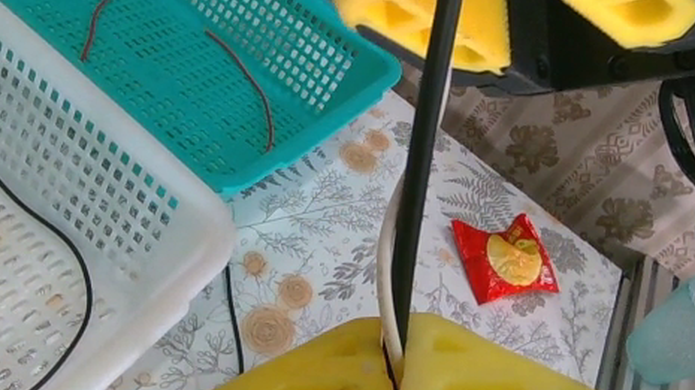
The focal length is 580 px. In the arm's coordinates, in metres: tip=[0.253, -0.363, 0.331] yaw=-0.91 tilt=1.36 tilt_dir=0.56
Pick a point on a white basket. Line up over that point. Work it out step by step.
White basket: pixel (130, 209)
Where the gripper would land: below the image
Error right in the image: about -0.073 m
Error up in the image: about 0.201 m
Image right, in the arm's axes = (cos(yaw), sin(yaw)) = (cos(-0.91), sin(-0.91)) = (0.614, -0.790)
Image up, in the arm's axes = (-sin(yaw), cos(yaw)) = (0.790, 0.614)
Move = error right * image right + error up * image up = -0.073 * (0.614, -0.790) + 0.201 * (0.790, 0.614) = (0.114, 0.181) m
Goal = tip + move = (0.253, -0.363) + (0.114, 0.181) = (0.367, -0.182) m
Distance to move = sqrt(0.114^2 + 0.181^2) = 0.214 m
Lined up already (within 0.02 m)? 0.214 >= 0.02, so no
